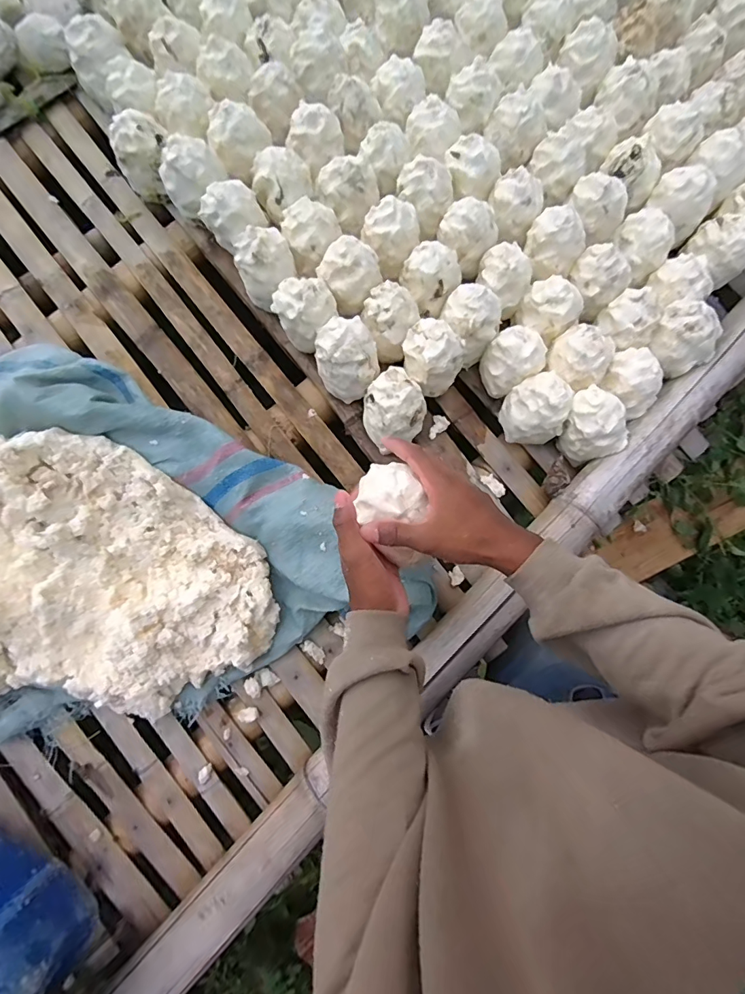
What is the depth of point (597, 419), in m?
0.584
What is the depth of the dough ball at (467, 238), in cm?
65.2
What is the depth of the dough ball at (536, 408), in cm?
64.3
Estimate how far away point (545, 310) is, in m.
0.610
